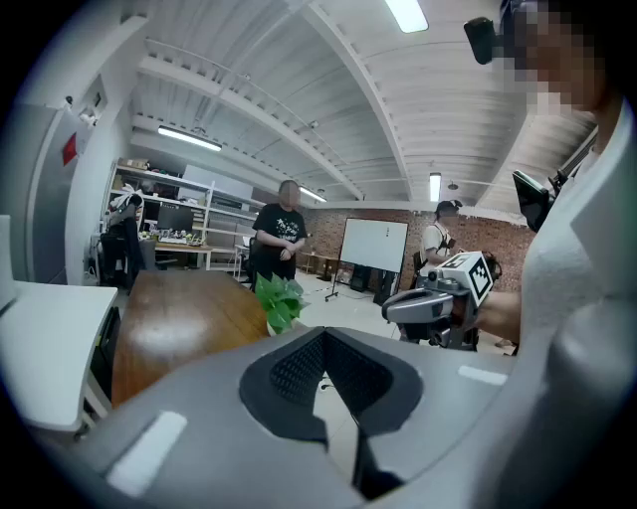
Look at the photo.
range offset the point at (385, 295) behind the point at (403, 261) (metres):
0.6
the plant at (278, 297) camera depth (metres):
0.4
depth order the point at (326, 279) vs the point at (363, 310) - farther:
point at (326, 279)
distance from camera to the point at (347, 168) (metres):
3.0
the point at (414, 174)-to-point at (356, 181) depth gap (metres):
0.9
the plant at (278, 297) to the point at (347, 168) dist (metres):
3.3
